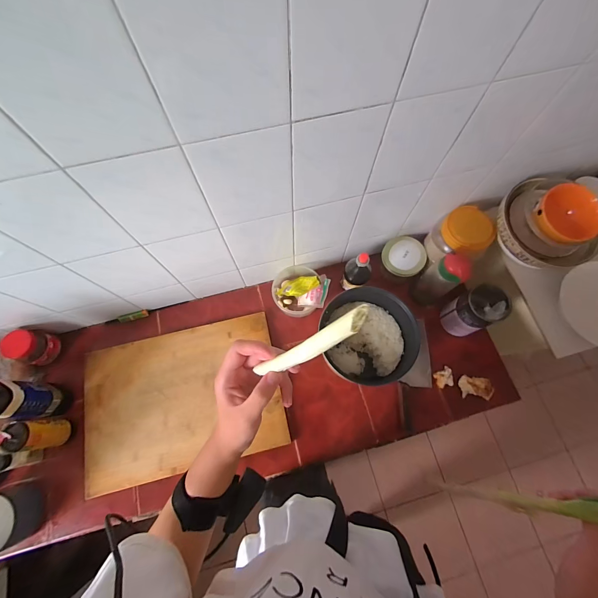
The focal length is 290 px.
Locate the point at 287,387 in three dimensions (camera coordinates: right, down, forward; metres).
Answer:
(-0.012, 0.095, 0.314)

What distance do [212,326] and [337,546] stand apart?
0.571m

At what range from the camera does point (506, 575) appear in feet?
3.606

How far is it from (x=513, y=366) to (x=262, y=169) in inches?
58.15

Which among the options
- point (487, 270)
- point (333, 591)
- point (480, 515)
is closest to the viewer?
point (333, 591)

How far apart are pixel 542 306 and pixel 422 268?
0.271m

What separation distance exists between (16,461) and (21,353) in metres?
0.243

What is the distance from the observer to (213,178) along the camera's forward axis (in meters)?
0.452

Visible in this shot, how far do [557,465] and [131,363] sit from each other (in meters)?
1.668

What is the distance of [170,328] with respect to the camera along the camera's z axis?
2.753 feet

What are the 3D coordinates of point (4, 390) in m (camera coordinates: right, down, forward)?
(-0.599, 0.187, 0.597)

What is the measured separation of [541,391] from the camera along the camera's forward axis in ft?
4.297

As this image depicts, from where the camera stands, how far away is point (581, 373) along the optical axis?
1.298 meters

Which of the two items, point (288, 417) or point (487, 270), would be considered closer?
point (288, 417)

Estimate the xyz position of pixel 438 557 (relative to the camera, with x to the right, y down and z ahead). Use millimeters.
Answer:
(557, 1034, 1173)

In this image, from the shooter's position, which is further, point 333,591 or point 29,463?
point 29,463

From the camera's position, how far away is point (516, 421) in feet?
4.192

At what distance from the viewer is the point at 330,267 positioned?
852mm

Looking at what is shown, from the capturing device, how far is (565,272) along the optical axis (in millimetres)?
632

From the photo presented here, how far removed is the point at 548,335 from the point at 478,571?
107.9 centimetres

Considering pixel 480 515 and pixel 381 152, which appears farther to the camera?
pixel 480 515

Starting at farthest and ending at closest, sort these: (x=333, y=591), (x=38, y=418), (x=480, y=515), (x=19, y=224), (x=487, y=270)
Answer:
(x=480, y=515), (x=487, y=270), (x=38, y=418), (x=19, y=224), (x=333, y=591)

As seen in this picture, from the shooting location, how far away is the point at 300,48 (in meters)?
0.319
